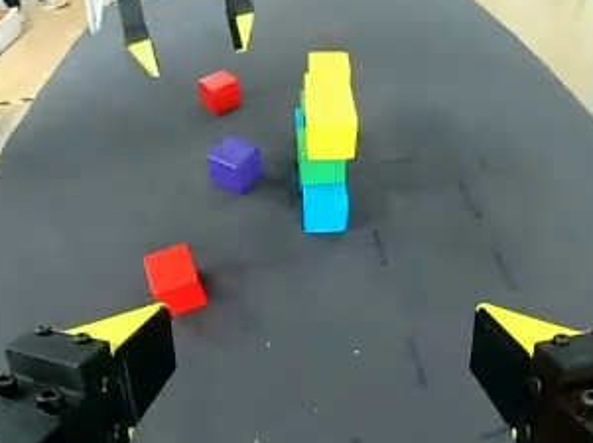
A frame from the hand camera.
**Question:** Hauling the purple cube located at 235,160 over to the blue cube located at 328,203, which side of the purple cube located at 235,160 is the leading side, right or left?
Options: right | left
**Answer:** right

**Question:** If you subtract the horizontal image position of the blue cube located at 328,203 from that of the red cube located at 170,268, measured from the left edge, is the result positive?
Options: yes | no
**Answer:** no

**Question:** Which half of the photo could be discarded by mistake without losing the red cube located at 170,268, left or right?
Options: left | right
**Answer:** right

